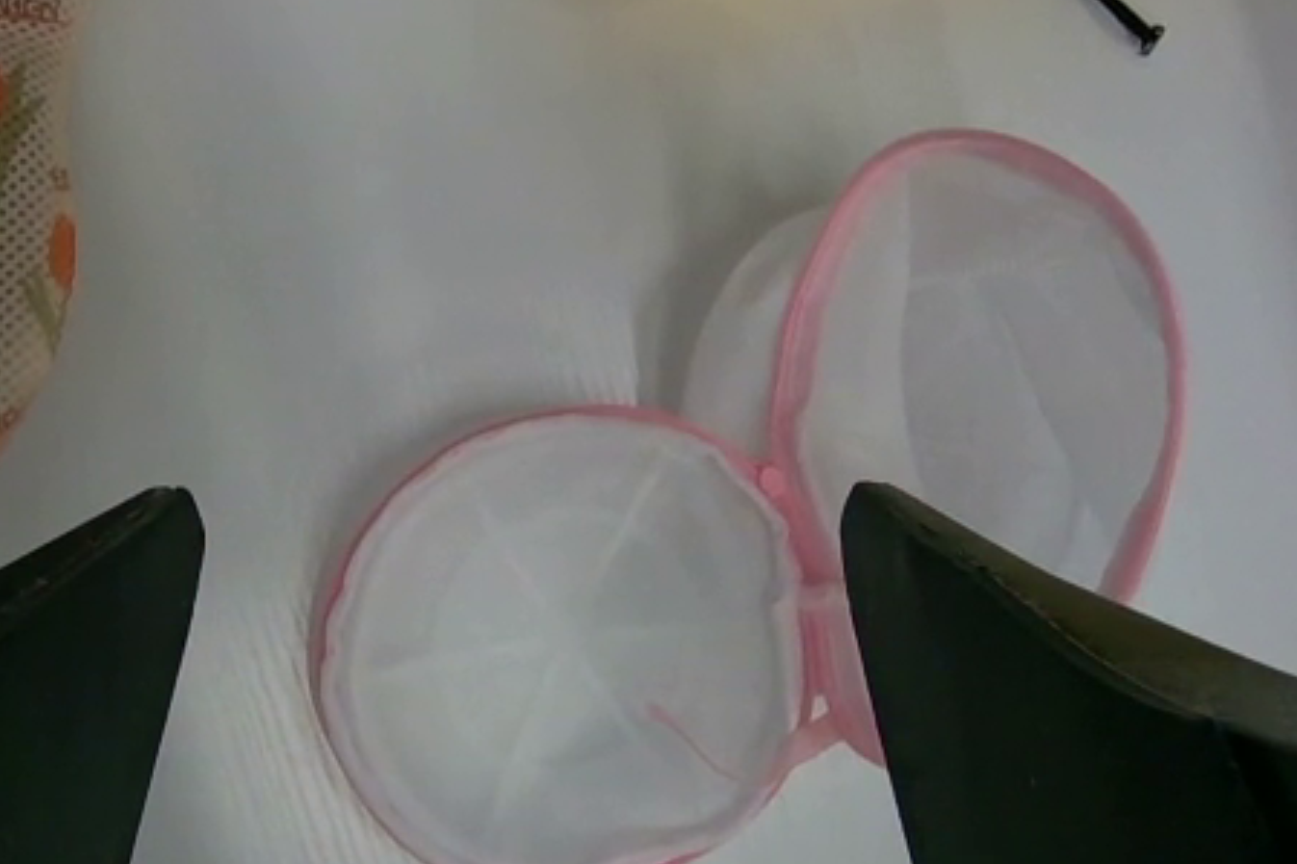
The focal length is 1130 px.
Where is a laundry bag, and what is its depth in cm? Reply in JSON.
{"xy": [587, 645], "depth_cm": 37.9}
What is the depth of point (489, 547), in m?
0.369
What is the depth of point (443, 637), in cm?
36.4
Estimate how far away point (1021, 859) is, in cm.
9.6
